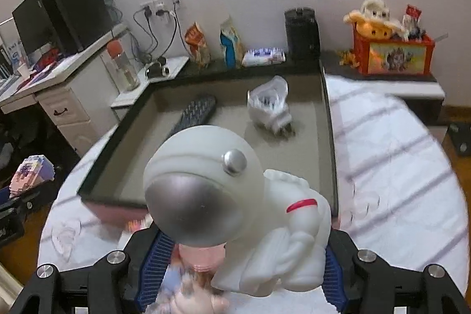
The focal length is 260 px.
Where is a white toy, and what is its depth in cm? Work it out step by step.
Position in the image: (271, 104)
Endpoints: (266, 82), (272, 134)
Apparent size = √((272 - 266)² + (134 - 82)²) = 52 px
Actual size ≈ 6.8 cm
Distance = focal length × actual size / apparent size = 260 × 6.8 / 52 = 34.0 cm
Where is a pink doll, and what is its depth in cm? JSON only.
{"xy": [198, 303], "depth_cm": 17.3}
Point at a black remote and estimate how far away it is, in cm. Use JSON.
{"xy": [194, 110], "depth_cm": 37.7}
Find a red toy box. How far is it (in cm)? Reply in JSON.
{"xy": [394, 54], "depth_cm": 81.3}
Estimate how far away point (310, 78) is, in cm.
35.1
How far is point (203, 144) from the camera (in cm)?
8.2
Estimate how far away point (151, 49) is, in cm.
129.0
